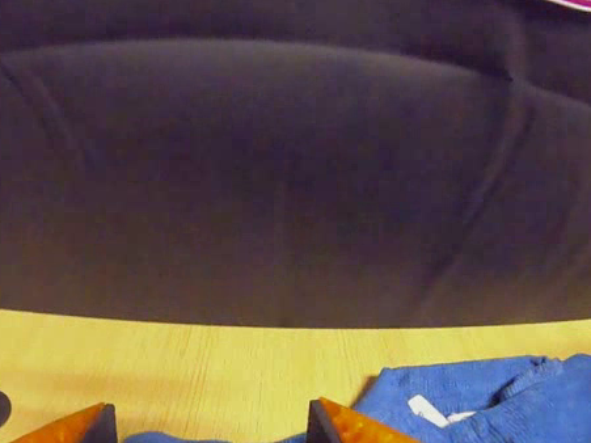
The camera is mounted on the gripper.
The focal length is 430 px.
Question: Going by depth from the camera, is the small white tag @ (429, 410) the nearer one relative to the spot at (478, 277)?
Answer: Yes

Question: Going by depth from the camera, is the spot at (471, 442) the nearer one relative to the desk @ (185, 372)?
Answer: Yes

Question: Going by depth from the camera, is the spot at (443, 372) the nearer one relative to the spot at (16, 126)?
Answer: No

Question: Going by depth from the camera, is the spot at (220, 113) the nearer one relative to the spot at (247, 283)?
Answer: Yes

Question: What's the camera's distance to the spot at (397, 151)?
Answer: 260 millimetres

